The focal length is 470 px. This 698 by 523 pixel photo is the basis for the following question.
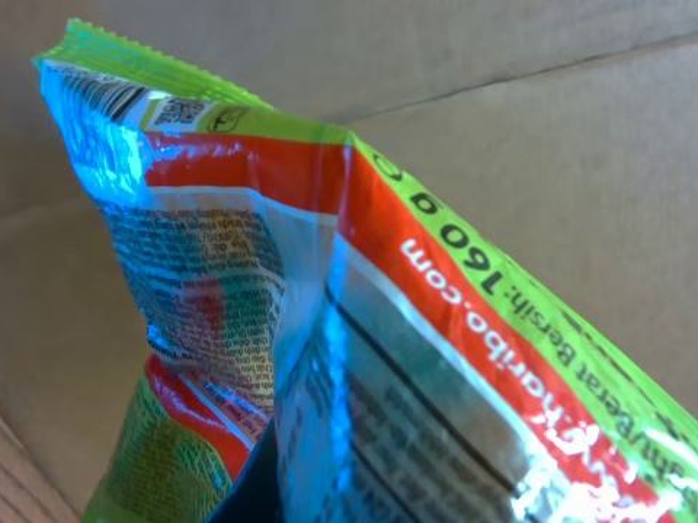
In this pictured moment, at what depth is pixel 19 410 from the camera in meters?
0.21

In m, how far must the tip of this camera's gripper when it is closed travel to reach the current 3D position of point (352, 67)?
0.12

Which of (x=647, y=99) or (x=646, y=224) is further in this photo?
(x=646, y=224)

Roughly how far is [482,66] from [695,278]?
12.6 cm

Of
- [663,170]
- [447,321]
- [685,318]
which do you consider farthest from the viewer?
[685,318]

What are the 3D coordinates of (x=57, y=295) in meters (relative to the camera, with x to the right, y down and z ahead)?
(-0.125, 0.015, 0.192)

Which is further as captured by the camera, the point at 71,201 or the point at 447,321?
the point at 71,201

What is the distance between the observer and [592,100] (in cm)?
16.6

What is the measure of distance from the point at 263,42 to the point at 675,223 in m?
0.17

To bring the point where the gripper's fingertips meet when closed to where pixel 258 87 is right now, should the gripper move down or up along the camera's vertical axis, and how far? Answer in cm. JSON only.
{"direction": "up", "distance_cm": 9.4}

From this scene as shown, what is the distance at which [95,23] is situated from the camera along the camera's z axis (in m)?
0.15

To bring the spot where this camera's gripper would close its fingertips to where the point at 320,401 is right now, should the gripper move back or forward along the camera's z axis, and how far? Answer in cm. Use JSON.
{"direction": "back", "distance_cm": 3.2}

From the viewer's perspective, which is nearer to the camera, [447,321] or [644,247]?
[447,321]

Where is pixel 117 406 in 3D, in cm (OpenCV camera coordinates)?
(-11.2, 7.0, 22.0)

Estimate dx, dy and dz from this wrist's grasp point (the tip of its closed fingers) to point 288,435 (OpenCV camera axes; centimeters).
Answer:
(-0.1, -1.0, -2.9)

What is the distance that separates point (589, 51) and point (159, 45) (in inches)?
5.60

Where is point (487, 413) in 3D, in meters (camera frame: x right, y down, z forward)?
(0.016, 0.018, 0.056)

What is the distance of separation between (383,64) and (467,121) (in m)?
0.04

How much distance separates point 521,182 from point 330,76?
0.08 m

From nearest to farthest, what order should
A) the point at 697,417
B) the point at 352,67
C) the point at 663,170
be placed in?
the point at 352,67 → the point at 663,170 → the point at 697,417

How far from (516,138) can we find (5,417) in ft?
0.84

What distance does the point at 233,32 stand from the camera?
151mm

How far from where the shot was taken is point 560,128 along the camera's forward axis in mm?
170

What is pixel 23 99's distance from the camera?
158 millimetres

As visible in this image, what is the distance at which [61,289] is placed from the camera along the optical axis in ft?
0.63

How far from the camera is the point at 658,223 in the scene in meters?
0.19

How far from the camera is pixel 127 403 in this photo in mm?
220
